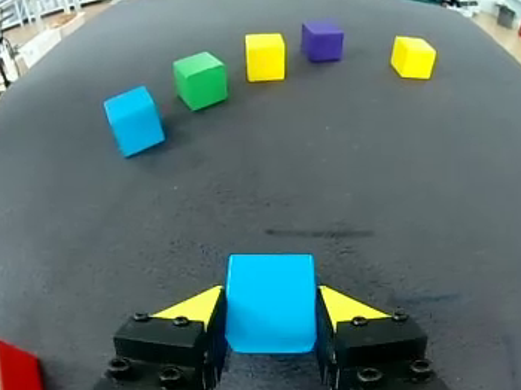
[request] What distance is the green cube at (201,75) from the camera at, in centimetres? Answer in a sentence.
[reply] The camera is separated from the green cube at (201,75) by 20.7cm.
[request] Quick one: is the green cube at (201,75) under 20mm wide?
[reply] no
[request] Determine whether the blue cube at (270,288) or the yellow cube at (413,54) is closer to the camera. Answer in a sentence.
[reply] The blue cube at (270,288) and the yellow cube at (413,54) differ in depth, and the closer of them is the blue cube.
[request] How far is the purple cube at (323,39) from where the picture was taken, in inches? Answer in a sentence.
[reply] The range from the camera to the purple cube at (323,39) is 10.3in.
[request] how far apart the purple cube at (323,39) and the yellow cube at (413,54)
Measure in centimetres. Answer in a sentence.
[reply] The distance from the purple cube at (323,39) to the yellow cube at (413,54) is 8.2cm.
